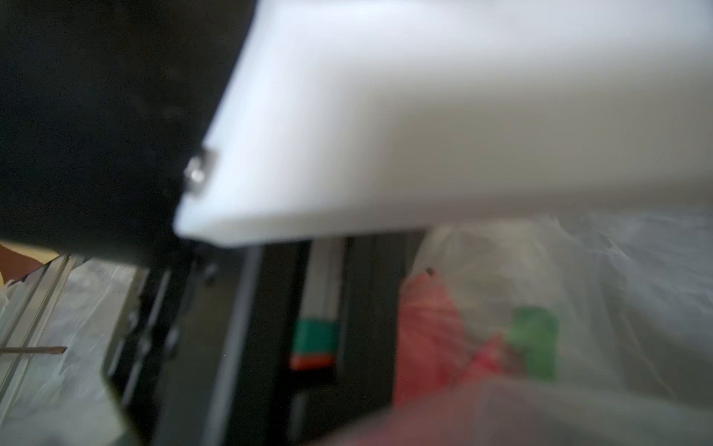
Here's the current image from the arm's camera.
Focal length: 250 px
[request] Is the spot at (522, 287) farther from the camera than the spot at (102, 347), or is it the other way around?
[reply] the spot at (102, 347)
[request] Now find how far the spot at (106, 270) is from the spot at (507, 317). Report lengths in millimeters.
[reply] approx. 415mm
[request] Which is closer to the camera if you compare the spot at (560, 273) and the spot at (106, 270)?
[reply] the spot at (560, 273)
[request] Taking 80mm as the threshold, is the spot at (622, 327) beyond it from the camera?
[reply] yes
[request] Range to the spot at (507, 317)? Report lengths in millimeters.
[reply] approx. 147mm
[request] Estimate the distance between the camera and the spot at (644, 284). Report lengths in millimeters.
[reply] approx. 138mm
